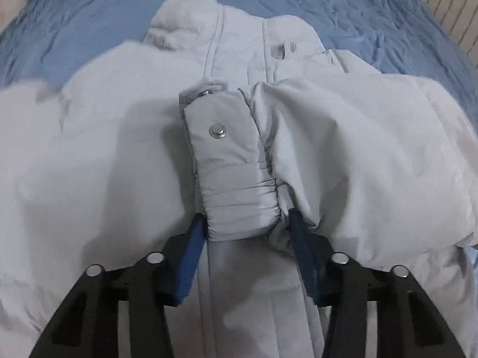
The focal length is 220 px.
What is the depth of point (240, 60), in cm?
18.3
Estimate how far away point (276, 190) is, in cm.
11.3
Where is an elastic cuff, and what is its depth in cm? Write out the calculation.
Position in the image: (226, 152)
Edges: (216, 91), (248, 237)
Size in the image = sqrt((248 - 216)**2 + (237 - 91)**2) = 149 px
True size ~ 8.1 cm
Depth = focal length * true size / size in the image = 220 * 8.1 / 149 = 12.0 cm
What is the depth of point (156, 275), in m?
0.065
